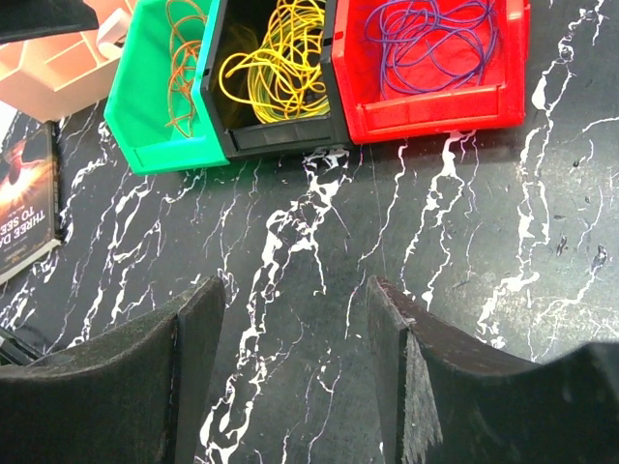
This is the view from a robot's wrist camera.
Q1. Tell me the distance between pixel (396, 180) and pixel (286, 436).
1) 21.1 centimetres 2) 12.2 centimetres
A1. 1) 21.1 centimetres

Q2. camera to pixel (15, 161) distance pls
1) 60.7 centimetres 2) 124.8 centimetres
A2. 1) 60.7 centimetres

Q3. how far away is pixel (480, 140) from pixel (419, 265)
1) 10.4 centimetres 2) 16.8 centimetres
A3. 1) 10.4 centimetres

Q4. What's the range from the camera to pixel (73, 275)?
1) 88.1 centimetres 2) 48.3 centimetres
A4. 2) 48.3 centimetres

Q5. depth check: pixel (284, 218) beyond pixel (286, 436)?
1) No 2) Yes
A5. 2) Yes

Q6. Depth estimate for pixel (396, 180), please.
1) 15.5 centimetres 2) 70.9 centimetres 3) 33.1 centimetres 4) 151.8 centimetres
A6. 3) 33.1 centimetres

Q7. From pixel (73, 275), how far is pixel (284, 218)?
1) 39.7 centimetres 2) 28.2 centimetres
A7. 2) 28.2 centimetres

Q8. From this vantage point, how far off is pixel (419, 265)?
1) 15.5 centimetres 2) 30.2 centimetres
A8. 2) 30.2 centimetres

